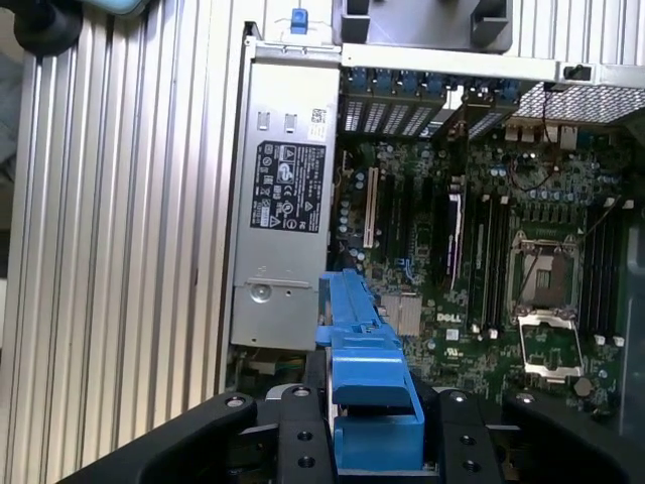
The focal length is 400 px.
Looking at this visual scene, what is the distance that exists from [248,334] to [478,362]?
277mm

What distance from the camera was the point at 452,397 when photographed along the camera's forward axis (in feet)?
0.350

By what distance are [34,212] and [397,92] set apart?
17.25 inches

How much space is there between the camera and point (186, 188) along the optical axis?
0.471 m

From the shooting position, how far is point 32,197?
475 mm

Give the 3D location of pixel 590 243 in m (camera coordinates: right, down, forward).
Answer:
(0.298, -0.005, 0.439)

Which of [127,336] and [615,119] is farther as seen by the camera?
[127,336]

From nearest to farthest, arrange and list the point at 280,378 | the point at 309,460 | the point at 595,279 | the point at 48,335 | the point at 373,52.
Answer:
1. the point at 309,460
2. the point at 373,52
3. the point at 280,378
4. the point at 595,279
5. the point at 48,335

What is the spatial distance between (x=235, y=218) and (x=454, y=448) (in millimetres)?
233

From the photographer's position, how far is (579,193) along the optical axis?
1.443 ft

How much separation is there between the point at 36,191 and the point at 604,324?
2.192 ft

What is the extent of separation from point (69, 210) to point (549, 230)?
55.4 cm

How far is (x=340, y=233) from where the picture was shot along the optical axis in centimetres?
43.4

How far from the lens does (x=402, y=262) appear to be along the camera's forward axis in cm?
43.5

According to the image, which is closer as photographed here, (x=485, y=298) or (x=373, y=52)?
(x=373, y=52)

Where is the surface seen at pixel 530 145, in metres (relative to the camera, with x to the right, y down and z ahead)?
(0.228, -0.111, 0.433)

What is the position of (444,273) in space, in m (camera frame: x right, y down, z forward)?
(0.114, 0.024, 0.369)

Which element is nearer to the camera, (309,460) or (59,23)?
(309,460)

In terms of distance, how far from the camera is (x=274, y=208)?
29.3cm

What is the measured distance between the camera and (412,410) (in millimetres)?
110

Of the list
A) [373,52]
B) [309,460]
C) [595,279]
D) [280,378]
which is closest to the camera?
[309,460]

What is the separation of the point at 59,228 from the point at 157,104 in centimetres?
19.0

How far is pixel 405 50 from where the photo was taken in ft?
0.945
